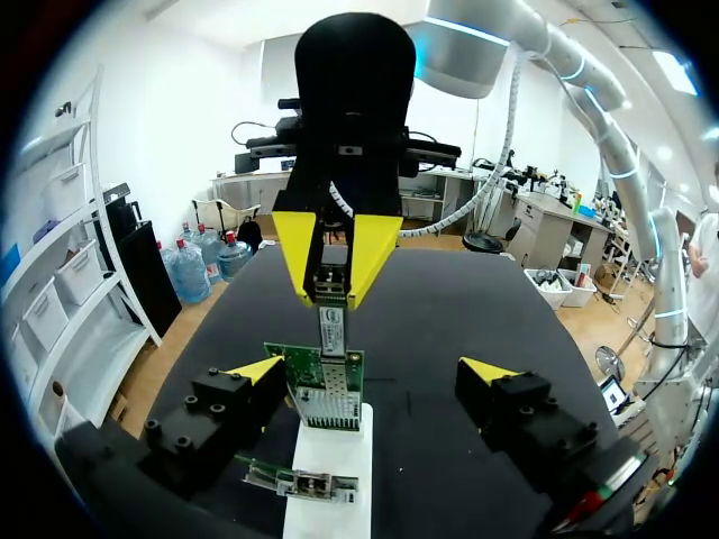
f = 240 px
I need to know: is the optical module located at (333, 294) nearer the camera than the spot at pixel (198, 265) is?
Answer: Yep.
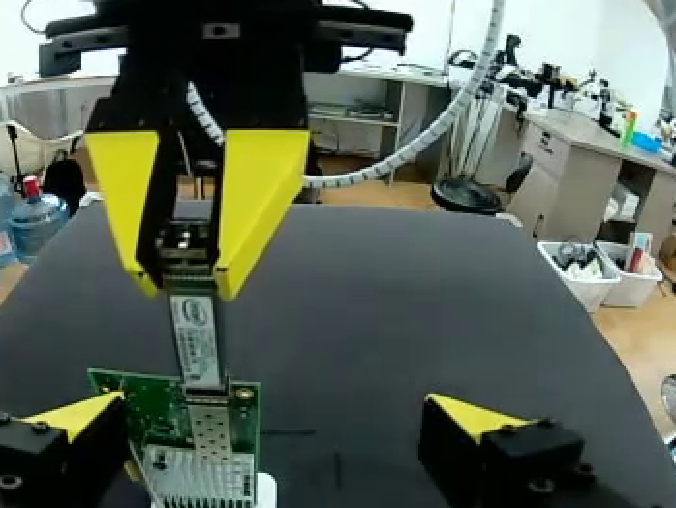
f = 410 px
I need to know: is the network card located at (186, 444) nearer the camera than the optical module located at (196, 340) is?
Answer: Nope.
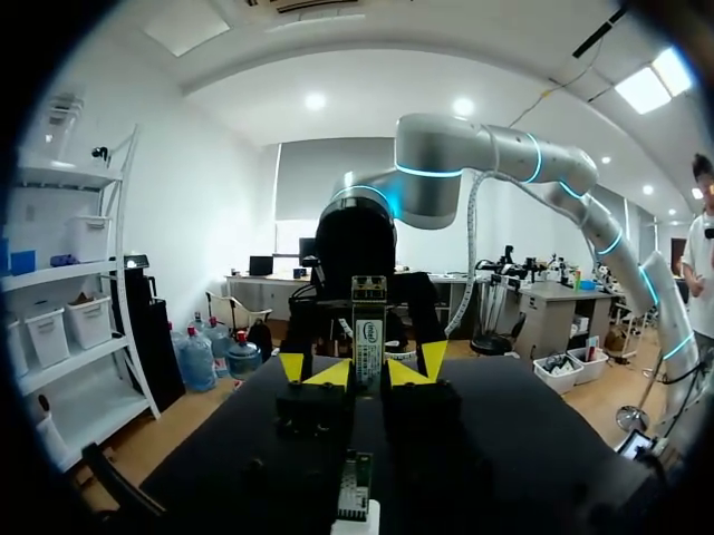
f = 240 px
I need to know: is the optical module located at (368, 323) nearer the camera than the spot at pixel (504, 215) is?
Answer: Yep.
